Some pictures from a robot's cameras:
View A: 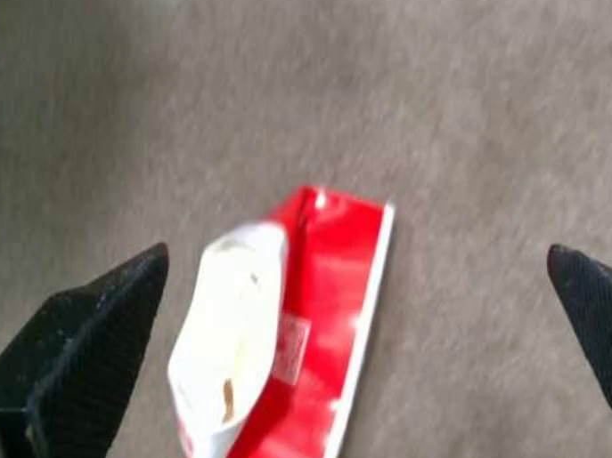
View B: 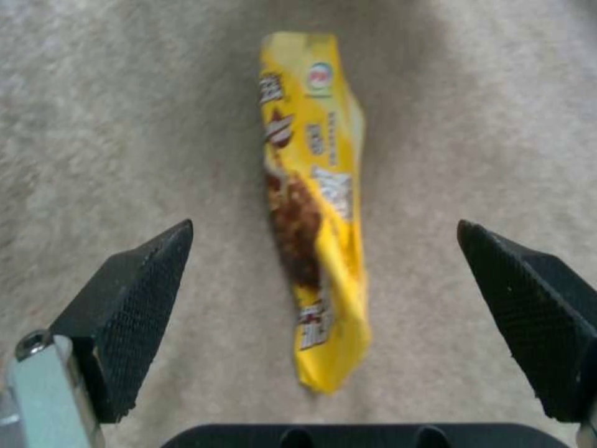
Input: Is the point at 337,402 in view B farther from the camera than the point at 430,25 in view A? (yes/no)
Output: no
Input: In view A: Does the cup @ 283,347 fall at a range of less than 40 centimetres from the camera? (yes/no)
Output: yes
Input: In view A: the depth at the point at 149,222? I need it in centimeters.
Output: 30.6 centimetres
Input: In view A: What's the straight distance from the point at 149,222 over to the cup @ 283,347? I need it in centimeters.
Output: 11.6 centimetres
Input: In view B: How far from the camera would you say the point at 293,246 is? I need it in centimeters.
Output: 23.4 centimetres
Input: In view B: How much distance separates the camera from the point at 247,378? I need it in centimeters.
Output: 20.7 centimetres
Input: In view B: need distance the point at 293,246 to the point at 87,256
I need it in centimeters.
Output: 15.4 centimetres
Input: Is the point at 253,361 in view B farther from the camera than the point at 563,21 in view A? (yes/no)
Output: no
